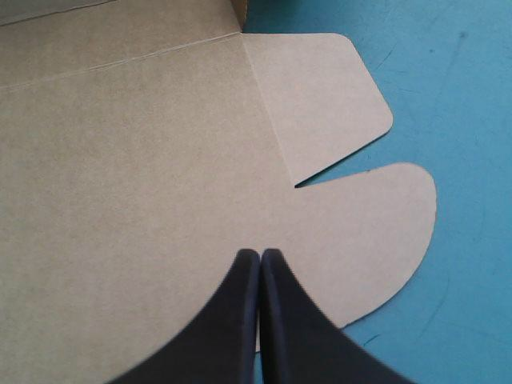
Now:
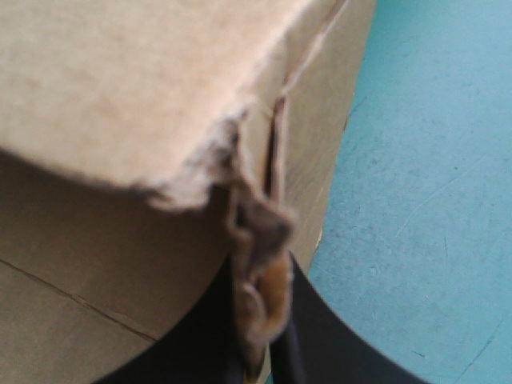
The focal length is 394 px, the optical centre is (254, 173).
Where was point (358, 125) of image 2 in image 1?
out of view
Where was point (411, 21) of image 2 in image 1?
out of view
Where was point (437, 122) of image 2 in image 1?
out of view
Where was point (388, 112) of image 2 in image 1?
out of view
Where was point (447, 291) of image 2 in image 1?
[364, 35]
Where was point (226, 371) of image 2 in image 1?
on the gripper
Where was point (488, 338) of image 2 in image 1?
[389, 50]
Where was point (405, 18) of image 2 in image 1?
out of view
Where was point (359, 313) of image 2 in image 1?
[314, 53]
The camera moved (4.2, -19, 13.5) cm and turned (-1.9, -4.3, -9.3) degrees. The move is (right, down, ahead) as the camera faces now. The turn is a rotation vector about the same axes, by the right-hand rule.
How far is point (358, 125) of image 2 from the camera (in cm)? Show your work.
Same point in image 1: out of view, so can't triangulate
Estimated depth ≈ 28.5 cm
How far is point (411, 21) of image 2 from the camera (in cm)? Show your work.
Same point in image 1: out of view, so can't triangulate
Estimated depth ≈ 33.2 cm
